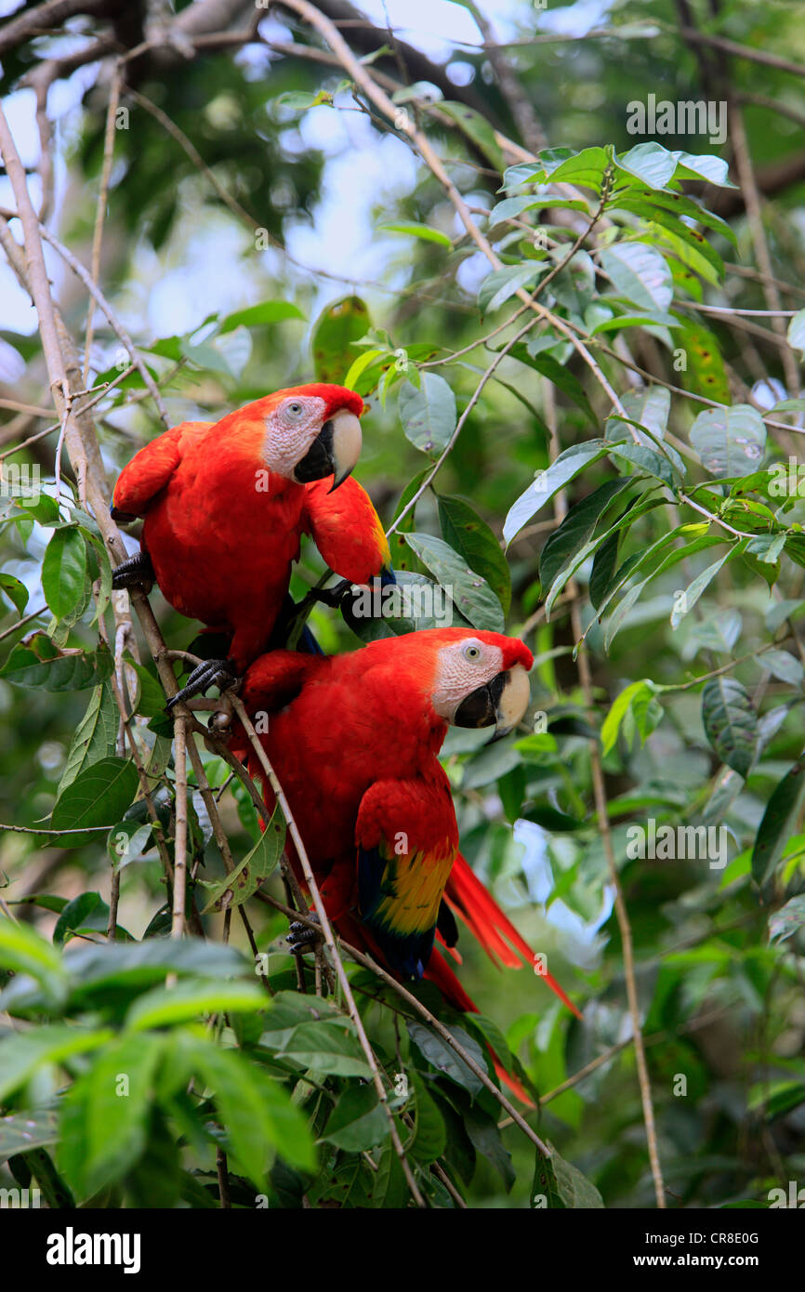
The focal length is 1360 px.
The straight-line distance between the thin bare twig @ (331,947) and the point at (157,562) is 2ft.
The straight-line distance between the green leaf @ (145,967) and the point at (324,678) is 2ft.
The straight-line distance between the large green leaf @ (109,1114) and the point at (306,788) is 2ft.
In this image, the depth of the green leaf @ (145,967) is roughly 3ft.
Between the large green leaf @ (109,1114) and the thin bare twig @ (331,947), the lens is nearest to the large green leaf.
